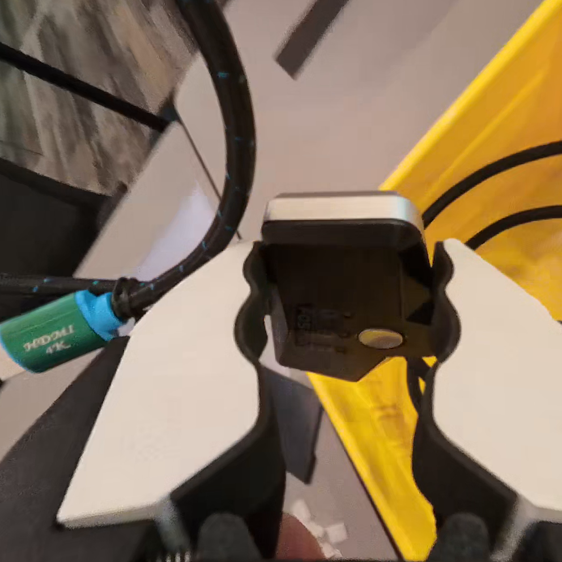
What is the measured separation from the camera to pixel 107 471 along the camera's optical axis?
0.231ft

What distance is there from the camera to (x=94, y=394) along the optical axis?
0.083m

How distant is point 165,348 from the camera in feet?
0.301

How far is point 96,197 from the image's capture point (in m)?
0.972

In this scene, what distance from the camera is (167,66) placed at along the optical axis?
2.143 metres

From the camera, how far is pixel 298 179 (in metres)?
0.428

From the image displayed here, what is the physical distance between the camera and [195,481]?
0.067 m

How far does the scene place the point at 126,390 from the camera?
84 millimetres

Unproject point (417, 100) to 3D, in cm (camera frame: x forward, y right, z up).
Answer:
(34.4, 10.9, 14.1)

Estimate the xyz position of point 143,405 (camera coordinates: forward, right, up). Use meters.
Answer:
(0.080, -0.022, -0.021)

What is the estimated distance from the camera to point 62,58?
3.183 meters
